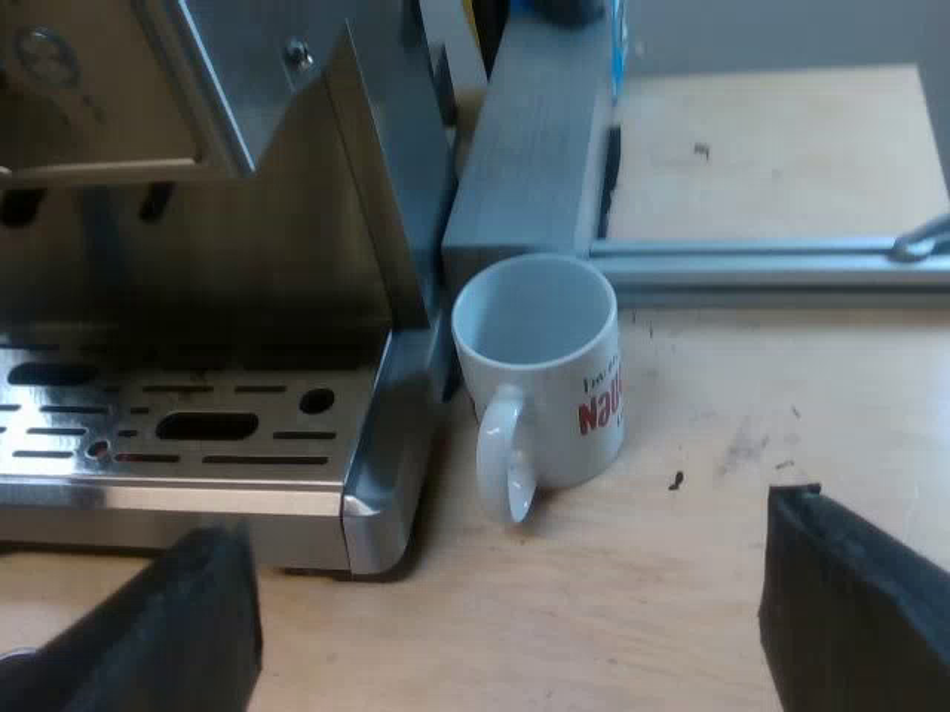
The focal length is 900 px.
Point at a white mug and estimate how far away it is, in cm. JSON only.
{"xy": [542, 371], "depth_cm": 42.1}
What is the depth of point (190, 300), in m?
0.53
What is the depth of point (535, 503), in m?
0.48
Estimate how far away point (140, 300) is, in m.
0.53
